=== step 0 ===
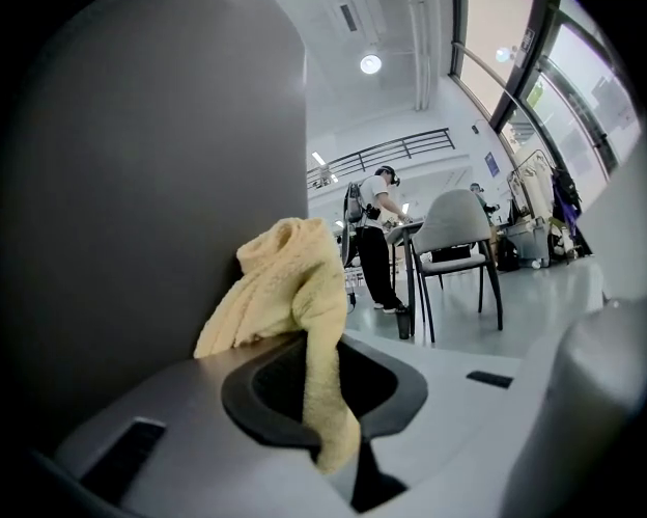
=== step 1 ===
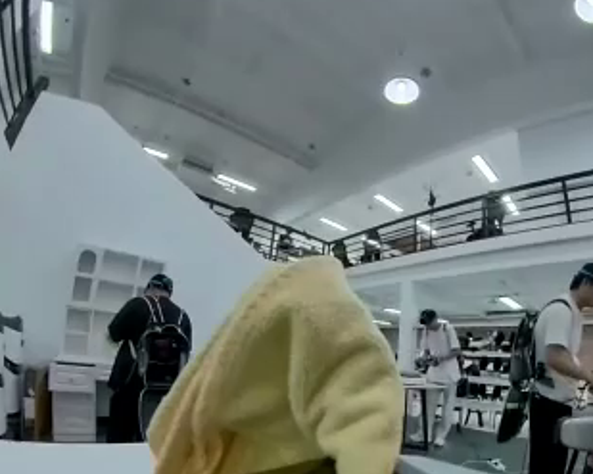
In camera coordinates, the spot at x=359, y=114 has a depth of six hundred thirty-one centimetres.
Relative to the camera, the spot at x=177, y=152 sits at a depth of eight hundred thirty-two centimetres.
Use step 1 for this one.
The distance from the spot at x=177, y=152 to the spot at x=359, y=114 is five hundred two centimetres.
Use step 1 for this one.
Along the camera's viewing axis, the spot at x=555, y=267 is three hundred nine centimetres out.
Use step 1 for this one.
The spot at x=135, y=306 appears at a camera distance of two hundred five centimetres.
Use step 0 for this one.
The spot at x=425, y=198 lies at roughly five hundred eighteen centimetres from the camera.
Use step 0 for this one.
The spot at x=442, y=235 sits seventy-two centimetres from the camera.
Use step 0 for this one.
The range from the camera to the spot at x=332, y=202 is four hundred thirty-four centimetres.
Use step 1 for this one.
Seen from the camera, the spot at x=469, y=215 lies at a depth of four hundred eighty-one centimetres.
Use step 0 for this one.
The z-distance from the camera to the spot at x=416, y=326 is one hundred six centimetres.
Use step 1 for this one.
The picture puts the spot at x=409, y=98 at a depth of four hundred thirty-eight centimetres.
